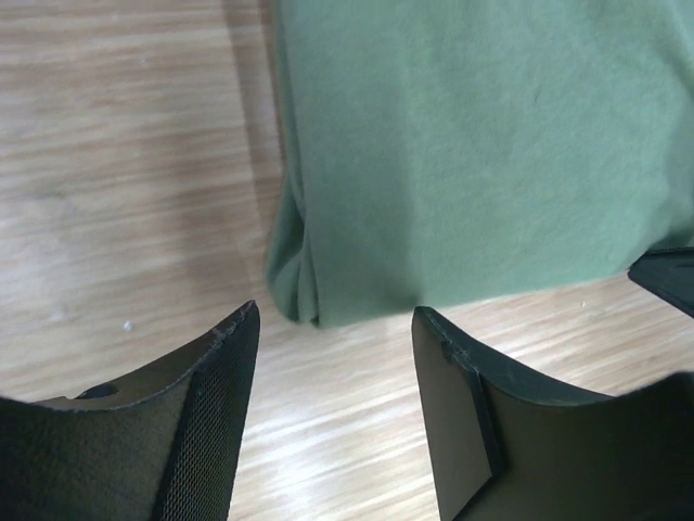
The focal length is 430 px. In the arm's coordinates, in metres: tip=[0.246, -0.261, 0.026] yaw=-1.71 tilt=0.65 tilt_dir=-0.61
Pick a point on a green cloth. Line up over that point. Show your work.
Green cloth: pixel (485, 149)
Going straight down, the gripper lands at: (329, 304)
Error right in the picture ≈ 0.063 m
Error up in the picture ≈ 0.055 m
Picture right, in the arm's axes = (cos(yaw), sin(yaw)) = (cos(-1.71), sin(-1.71)) = (-0.139, -0.990)
Picture up, in the arm's axes = (-sin(yaw), cos(yaw)) = (0.990, -0.139)
Move = error right × picture right + error up × picture up = 0.063 × (-0.139, -0.990) + 0.055 × (0.990, -0.139) = (0.046, -0.070) m
Goal = tip + move = (0.246, -0.261) + (0.046, -0.070) = (0.292, -0.331) m
Distance to move = √(0.046² + (-0.070)²) = 0.084 m
Lined up before the move (within 0.02 m)? 0.084 ≥ 0.02, so no
